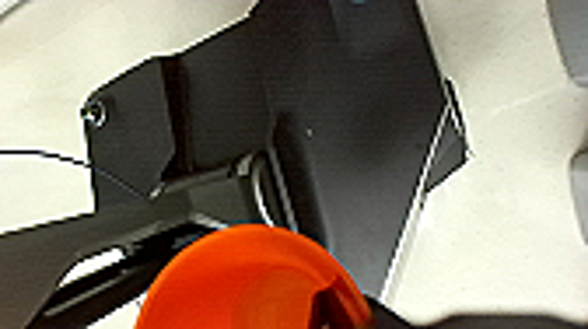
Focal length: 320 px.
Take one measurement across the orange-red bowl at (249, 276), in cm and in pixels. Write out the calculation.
Physical size: about 8.2 cm
Opposite edges: (159, 276), (348, 276)
Apparent size = 348 - 159 = 189 px
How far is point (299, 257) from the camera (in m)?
0.141
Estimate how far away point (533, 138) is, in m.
0.601
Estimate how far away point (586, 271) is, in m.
0.589
